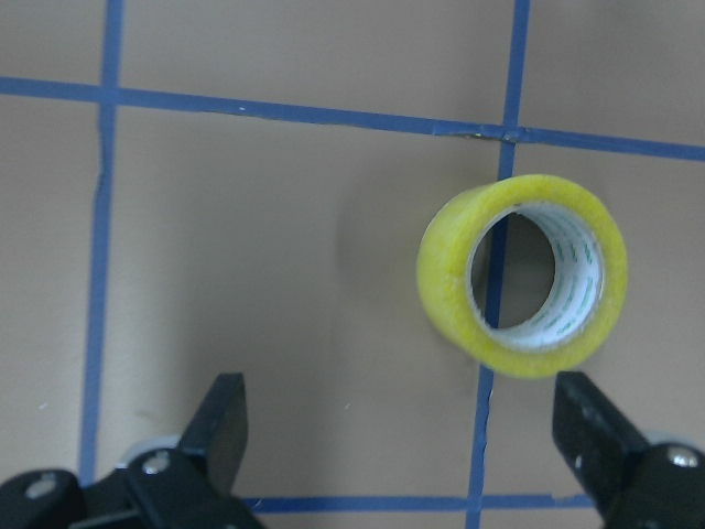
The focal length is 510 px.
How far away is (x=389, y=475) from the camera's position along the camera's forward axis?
0.966ft

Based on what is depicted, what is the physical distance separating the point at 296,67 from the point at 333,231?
93mm

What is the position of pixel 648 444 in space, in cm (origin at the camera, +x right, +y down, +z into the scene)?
(5.9, 3.6, 10.3)

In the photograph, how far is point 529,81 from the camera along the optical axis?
303mm

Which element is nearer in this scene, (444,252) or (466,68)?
(444,252)

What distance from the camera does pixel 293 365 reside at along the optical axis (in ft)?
0.937

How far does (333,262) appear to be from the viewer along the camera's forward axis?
0.287 metres

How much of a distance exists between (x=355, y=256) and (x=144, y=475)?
0.204 meters

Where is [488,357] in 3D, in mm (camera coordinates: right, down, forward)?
(67, 46, 259)

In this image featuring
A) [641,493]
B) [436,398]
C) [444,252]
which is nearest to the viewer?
[641,493]

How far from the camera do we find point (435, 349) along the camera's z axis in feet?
0.971

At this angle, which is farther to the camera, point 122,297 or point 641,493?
point 122,297

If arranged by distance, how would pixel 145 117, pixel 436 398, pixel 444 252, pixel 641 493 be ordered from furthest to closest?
pixel 436 398, pixel 145 117, pixel 444 252, pixel 641 493

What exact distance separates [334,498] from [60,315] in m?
0.180

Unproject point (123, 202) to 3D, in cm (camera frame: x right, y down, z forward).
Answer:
(-12.3, -3.4, 27.2)

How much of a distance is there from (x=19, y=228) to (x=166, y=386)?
11.2 centimetres

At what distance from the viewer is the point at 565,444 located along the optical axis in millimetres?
129

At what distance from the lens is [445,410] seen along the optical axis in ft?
0.976

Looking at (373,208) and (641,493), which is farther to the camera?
(373,208)

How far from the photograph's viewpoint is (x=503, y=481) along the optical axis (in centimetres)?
30.3

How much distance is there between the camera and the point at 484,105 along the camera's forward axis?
29.9cm
